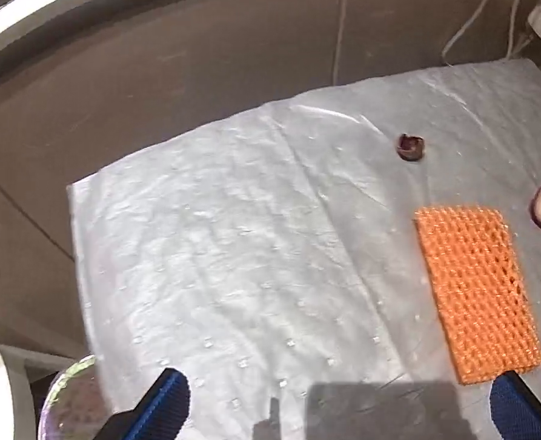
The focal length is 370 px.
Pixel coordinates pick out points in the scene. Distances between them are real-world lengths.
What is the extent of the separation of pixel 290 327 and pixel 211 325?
0.179ft

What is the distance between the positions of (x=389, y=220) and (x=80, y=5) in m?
0.334

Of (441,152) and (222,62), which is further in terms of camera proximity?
(222,62)

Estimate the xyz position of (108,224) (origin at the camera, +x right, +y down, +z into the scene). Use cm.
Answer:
(-14.0, 0.0, 30.1)

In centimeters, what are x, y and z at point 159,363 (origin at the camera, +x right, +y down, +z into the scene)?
(-8.0, 9.5, 23.6)

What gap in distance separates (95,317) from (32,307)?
1.527ft

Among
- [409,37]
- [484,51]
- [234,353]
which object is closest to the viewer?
[234,353]

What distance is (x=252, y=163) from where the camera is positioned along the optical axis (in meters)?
0.317

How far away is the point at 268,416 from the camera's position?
0.212 metres

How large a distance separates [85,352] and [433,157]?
89.9cm

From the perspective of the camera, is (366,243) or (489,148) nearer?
(366,243)

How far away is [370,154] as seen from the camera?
313mm

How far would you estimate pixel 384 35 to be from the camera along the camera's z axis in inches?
16.71

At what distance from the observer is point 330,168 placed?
1.008 feet

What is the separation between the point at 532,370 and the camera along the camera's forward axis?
0.670 feet

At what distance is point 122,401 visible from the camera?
22.4cm

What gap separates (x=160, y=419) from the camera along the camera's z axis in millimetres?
90

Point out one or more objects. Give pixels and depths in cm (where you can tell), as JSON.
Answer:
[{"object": "lined trash bin", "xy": [65, 414], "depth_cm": 38.6}, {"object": "orange foam net", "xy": [477, 294]}, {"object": "small dark peel scrap", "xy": [410, 146], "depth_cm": 30.5}]
